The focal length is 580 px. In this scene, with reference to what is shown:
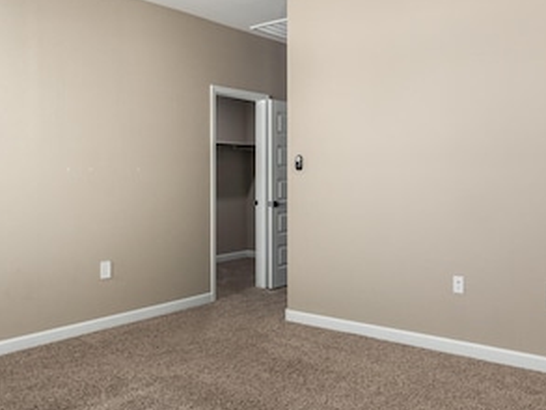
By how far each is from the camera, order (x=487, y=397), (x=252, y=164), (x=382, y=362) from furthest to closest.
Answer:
(x=252, y=164), (x=382, y=362), (x=487, y=397)

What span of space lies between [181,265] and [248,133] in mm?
3508

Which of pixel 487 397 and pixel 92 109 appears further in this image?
pixel 92 109

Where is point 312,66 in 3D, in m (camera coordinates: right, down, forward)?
(0.31, -1.10, 4.54)

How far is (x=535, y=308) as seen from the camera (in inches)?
141

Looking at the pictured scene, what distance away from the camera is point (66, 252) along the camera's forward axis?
4.25 meters

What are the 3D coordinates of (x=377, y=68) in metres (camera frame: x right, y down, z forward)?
(0.75, -0.99, 4.18)

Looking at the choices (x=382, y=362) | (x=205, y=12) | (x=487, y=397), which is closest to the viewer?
(x=487, y=397)

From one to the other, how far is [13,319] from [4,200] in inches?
31.8

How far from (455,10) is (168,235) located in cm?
289

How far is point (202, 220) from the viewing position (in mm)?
5356

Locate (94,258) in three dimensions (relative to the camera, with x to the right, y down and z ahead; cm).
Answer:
(-136, 40, 443)

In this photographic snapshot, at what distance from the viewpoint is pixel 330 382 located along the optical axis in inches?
133

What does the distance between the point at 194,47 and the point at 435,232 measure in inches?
107

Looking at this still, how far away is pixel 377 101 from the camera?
13.8 feet

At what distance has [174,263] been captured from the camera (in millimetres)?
5095

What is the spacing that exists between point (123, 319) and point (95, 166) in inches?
48.4

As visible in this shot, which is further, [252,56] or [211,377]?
[252,56]

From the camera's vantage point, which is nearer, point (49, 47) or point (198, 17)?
point (49, 47)

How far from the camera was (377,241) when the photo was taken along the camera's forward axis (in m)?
4.26

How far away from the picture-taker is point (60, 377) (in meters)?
3.45

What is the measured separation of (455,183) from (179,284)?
100 inches

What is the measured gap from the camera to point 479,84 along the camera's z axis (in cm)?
372
